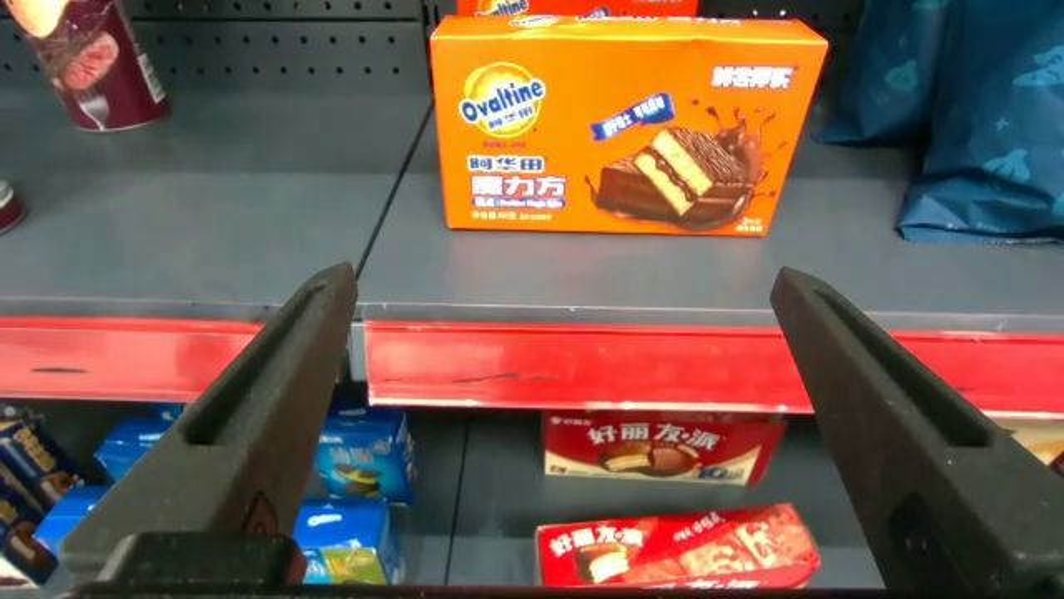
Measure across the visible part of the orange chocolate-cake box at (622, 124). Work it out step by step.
Physical size ≈ 18.1 cm
Endpoints: (436, 120), (800, 128)
Apparent size = √((800 − 436)² + (128 − 120)²) = 364 px
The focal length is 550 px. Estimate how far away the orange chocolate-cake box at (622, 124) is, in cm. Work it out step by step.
Distance = focal length × physical size ÷ apparent size = 550 × 18.1 ÷ 364 = 27.3 cm
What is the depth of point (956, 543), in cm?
6.9
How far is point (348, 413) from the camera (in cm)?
57.7
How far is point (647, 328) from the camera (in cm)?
25.6
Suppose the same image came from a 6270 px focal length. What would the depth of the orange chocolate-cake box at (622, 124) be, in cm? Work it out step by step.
Distance = focal length × physical size ÷ apparent size = 6270 × 18.1 ÷ 364 = 311.8 cm
